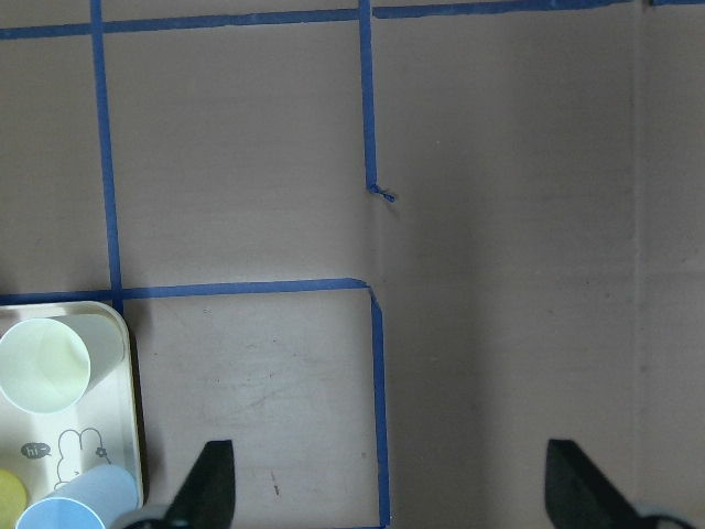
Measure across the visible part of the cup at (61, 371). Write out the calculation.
Physical size ≈ 7.7 cm
Endpoints: (57, 316), (65, 408)
Size in pixels = sqrt((65 - 57)^2 + (408 - 316)^2) = 92 px
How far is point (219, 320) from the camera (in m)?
0.475
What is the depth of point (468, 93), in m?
0.456
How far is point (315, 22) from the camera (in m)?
0.453
